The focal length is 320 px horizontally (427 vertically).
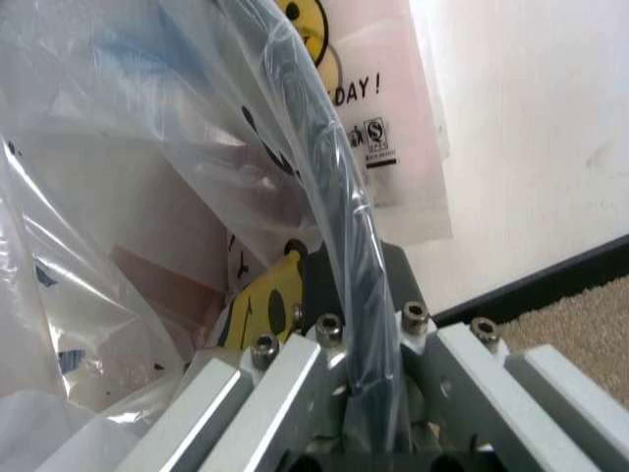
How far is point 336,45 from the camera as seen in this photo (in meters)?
0.313

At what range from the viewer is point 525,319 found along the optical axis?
456mm

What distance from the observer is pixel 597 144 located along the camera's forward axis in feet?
1.252

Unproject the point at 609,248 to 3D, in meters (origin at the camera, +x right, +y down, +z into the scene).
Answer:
(0.404, 0.010, 0.426)

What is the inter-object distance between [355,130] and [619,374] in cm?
37.0

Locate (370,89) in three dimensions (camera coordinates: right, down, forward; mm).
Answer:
(58, -110, 316)

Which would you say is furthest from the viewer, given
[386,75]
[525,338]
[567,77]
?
[525,338]

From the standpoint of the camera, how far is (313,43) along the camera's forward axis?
12.93 inches

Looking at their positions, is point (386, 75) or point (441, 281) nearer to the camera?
point (386, 75)

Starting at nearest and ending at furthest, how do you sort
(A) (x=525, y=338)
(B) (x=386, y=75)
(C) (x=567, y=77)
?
1. (B) (x=386, y=75)
2. (C) (x=567, y=77)
3. (A) (x=525, y=338)

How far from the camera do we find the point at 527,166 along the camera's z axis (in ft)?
1.290

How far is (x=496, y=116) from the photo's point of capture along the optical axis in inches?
14.67

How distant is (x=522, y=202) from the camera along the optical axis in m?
0.409

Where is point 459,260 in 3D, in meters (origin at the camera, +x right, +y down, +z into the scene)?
(0.206, 0.023, 0.441)

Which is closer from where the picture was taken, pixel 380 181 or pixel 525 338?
pixel 380 181

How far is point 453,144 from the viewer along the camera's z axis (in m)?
0.385

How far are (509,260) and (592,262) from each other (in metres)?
0.109

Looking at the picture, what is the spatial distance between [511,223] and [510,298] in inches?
3.48

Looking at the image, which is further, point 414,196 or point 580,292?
point 580,292

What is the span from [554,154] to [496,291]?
15.4cm

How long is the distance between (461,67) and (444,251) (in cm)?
17.7

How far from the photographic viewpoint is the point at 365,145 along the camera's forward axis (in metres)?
0.350

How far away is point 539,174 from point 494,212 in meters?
0.060
